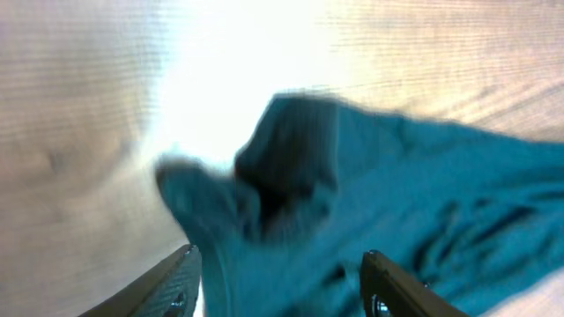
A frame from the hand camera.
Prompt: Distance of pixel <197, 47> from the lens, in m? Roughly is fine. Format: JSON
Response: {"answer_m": 0.18}

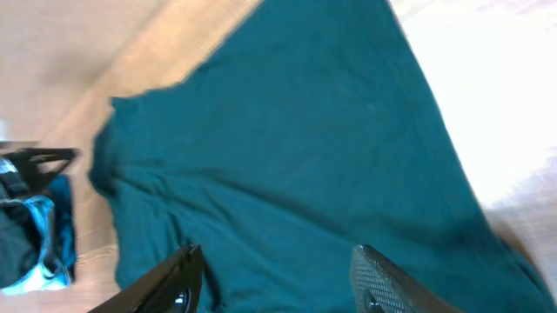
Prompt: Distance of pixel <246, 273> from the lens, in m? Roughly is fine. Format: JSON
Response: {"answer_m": 0.37}

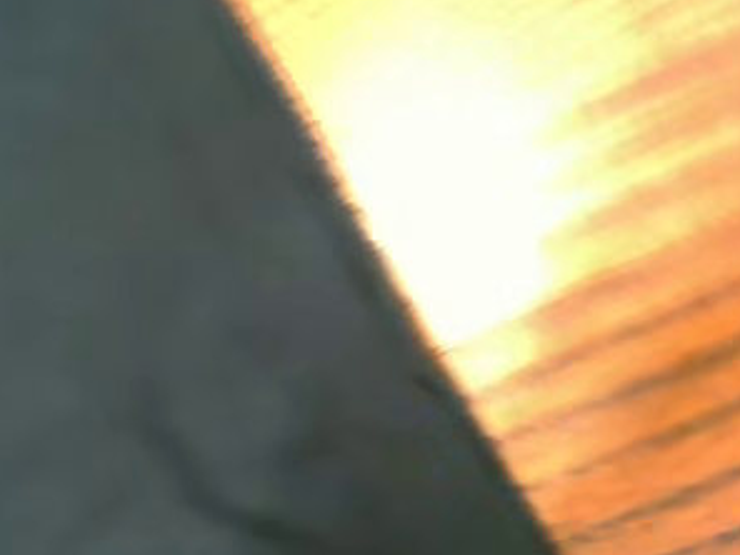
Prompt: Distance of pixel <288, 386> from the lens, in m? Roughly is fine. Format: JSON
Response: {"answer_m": 0.17}

